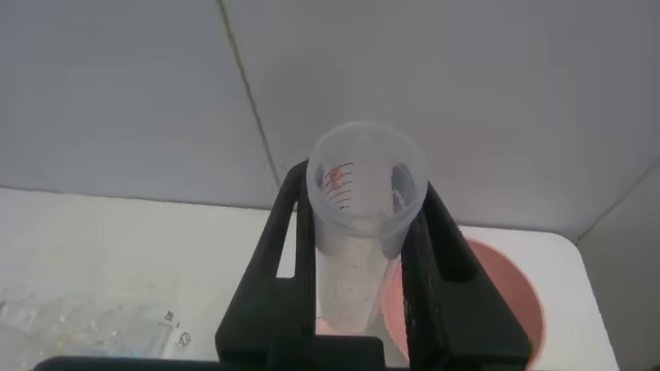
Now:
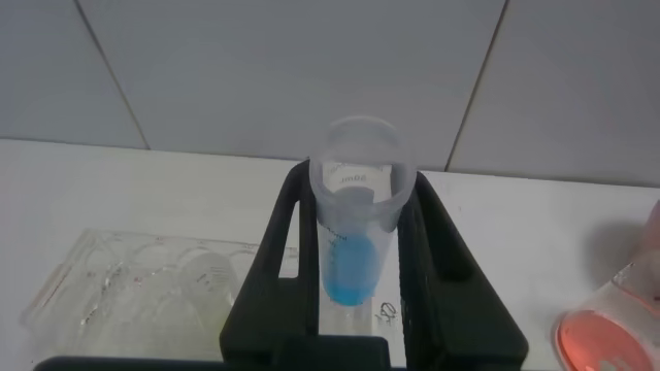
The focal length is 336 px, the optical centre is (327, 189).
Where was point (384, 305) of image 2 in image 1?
[182, 336]
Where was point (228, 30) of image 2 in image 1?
[62, 120]
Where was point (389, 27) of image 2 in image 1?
[172, 115]
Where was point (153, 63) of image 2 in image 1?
[24, 141]
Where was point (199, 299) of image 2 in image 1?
[53, 329]
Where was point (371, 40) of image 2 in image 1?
[165, 124]
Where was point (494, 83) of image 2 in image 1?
[277, 151]
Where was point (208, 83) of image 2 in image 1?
[71, 153]
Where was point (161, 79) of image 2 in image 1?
[37, 151]
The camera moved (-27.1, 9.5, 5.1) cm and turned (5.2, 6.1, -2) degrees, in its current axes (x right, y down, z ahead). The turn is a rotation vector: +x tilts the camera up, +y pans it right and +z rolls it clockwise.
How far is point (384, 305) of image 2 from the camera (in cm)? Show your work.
In image 1: (182, 336)
Lens distortion: small
Corrected for the turn = (182, 336) rotated by (-5.2, -6.1, 2) degrees = (123, 377)
Disparity in x = 123 - 384 = -261 px
Pixels from centre = 123 - 327 = -204 px
Depth = (focal length * move right - pixels from centre * move ahead) / disparity = (336 * (-27.1) - (-204) * 5.1) / (-261) = (-9105.6 - (-1040.4)) / (-261) = -8065.2 / (-261) = 30.9 cm
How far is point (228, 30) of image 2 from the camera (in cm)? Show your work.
In image 1: (62, 120)
Lens distortion: small
Corrected for the turn = (62, 120) rotated by (-5.2, -6.1, 2) degrees = (6, 136)
Disparity in x = 6 - 228 = -222 px
Pixels from centre = 6 - 327 = -321 px
Depth = (focal length * move right - pixels from centre * move ahead) / disparity = (336 * (-27.1) - (-321) * 5.1) / (-222) = (-9105.6 - (-1637.1)) / (-222) = -7468.5 / (-222) = 33.6 cm
